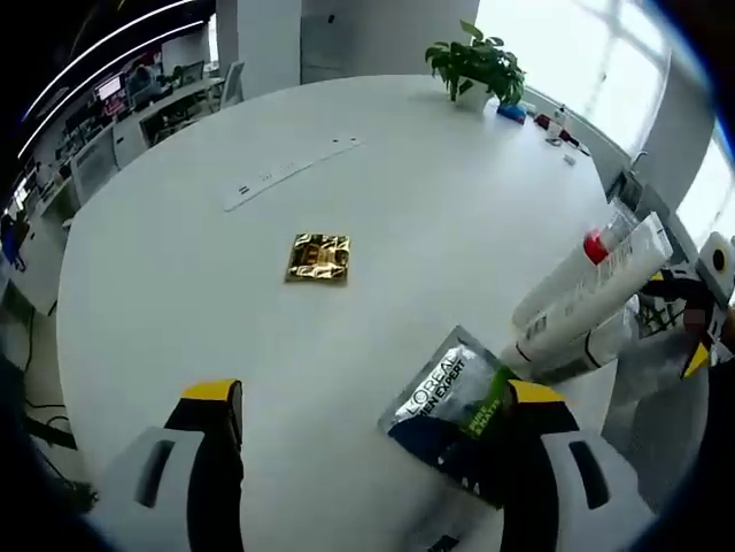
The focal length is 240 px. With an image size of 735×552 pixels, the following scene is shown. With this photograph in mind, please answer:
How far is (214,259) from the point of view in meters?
0.24

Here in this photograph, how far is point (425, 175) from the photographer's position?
14.33 inches

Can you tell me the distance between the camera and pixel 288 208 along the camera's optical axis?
0.969 ft

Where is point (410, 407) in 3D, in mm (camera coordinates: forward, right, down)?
(177, 31, 107)

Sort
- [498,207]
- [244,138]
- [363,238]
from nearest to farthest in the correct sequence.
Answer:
[363,238], [498,207], [244,138]

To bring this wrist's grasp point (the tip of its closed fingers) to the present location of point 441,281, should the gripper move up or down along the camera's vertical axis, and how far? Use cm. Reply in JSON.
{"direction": "up", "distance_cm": 4.5}

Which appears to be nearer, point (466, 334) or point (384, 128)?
point (466, 334)

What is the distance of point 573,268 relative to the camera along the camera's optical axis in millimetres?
147

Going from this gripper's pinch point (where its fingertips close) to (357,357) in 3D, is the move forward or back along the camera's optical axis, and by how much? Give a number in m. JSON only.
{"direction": "forward", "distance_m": 0.077}

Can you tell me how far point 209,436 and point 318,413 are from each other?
0.13 meters

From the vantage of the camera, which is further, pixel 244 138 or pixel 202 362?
pixel 244 138

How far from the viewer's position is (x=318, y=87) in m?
0.69

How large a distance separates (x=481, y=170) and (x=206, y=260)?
1.562ft

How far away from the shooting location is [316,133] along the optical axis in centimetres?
42.8

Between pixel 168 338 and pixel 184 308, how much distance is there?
0.129 ft

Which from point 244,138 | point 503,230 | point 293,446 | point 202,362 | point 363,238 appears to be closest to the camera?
point 293,446

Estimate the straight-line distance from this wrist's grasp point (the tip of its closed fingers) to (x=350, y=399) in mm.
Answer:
77

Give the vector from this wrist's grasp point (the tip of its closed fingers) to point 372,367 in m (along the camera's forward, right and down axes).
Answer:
(0.073, 0.003, 0.027)

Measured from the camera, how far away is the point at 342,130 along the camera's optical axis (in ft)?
1.46

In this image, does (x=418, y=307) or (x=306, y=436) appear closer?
(x=306, y=436)

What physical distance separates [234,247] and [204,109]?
9.392ft

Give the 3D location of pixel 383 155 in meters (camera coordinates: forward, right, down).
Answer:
(0.389, 0.019, -0.211)

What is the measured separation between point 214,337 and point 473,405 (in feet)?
0.81

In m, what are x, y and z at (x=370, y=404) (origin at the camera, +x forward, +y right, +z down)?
(0.180, -0.001, 0.104)

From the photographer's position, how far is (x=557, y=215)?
362mm

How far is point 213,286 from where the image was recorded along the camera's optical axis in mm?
224

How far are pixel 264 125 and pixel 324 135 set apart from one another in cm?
17.9
